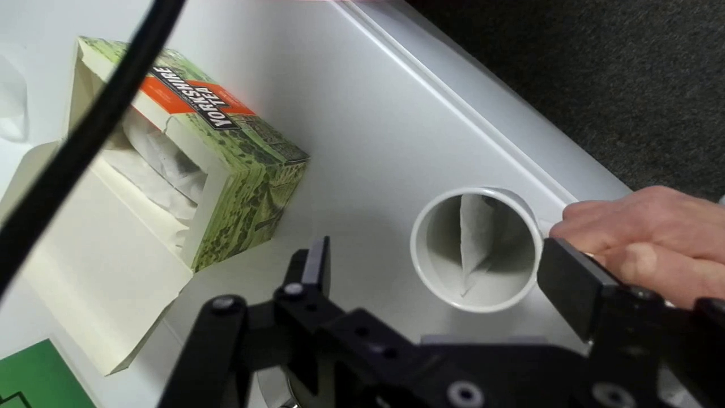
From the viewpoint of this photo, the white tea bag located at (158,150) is 0.46 metres away.
